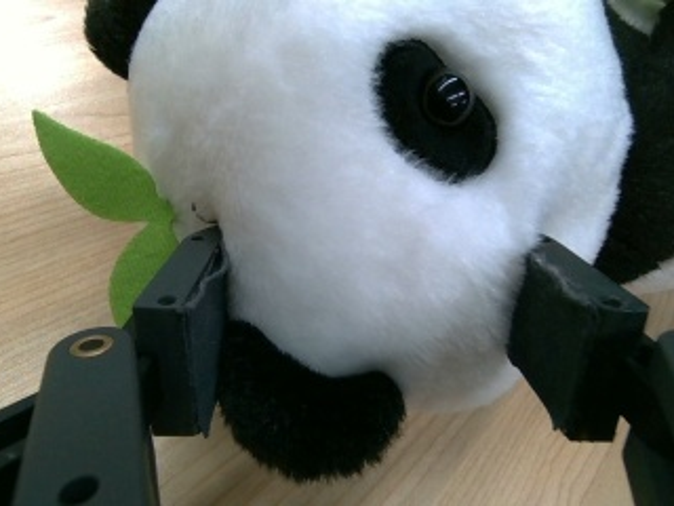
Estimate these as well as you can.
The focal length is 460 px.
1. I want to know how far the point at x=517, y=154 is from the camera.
It's about 3.1 inches away.
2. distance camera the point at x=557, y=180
It's 3.3 inches away.
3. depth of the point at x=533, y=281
Its depth is about 3.1 inches.
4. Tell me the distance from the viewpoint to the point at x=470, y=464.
Somewhere near 5.7 inches.
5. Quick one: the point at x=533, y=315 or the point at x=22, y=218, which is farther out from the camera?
The point at x=22, y=218.
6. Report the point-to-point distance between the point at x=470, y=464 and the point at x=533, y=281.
It's about 3.5 inches.
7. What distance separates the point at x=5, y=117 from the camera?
I'd say 6.1 inches.
